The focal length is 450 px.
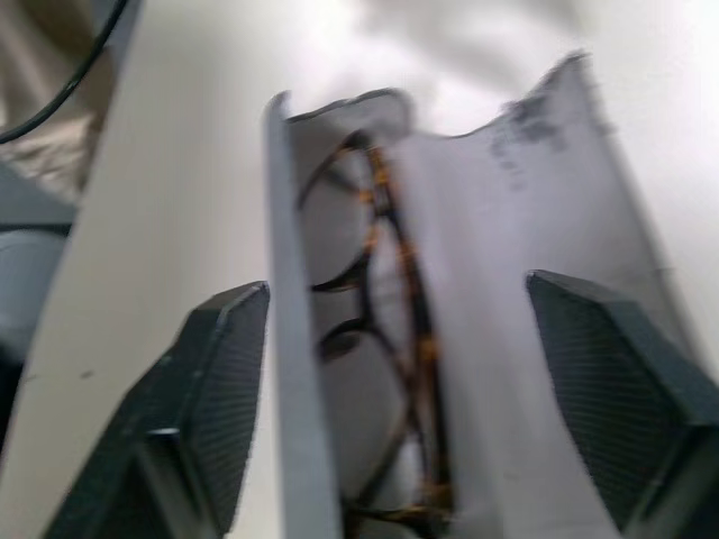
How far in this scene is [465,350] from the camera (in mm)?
146

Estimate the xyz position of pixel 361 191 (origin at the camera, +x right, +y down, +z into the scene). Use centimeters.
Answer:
(0.2, -3.0, 17.2)

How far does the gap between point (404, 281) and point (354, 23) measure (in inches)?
5.37

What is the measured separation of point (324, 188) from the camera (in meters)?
0.173

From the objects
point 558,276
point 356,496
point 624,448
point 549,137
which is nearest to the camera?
point 624,448

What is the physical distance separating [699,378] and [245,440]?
70 mm

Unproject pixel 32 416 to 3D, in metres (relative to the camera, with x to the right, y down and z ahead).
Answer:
(-0.111, 0.050, 0.151)

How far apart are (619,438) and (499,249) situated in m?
0.098

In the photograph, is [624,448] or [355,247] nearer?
[624,448]

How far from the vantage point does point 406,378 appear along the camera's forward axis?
0.143m

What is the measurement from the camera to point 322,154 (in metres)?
0.179

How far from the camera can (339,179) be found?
0.174 m

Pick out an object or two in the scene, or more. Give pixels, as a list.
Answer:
- glasses (388, 337)

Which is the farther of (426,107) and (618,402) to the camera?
(426,107)

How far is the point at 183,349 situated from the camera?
6.7 cm

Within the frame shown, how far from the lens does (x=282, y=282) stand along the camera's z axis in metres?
0.155

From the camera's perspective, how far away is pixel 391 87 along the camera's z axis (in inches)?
7.60

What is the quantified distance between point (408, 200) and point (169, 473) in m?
0.131
